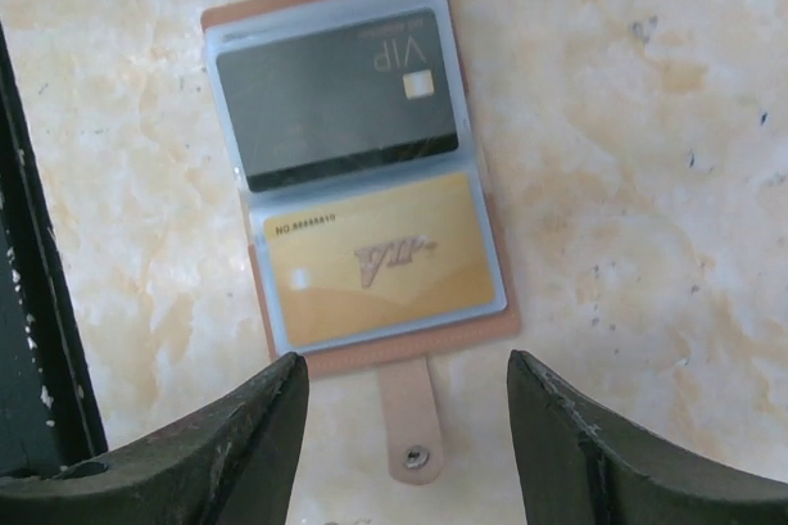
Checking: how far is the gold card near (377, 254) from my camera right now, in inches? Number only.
8.8
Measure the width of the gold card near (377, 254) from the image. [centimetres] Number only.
5.3
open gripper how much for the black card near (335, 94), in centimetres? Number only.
5.3
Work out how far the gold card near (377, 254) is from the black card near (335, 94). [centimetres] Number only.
6.4
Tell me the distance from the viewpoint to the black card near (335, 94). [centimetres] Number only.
21.3
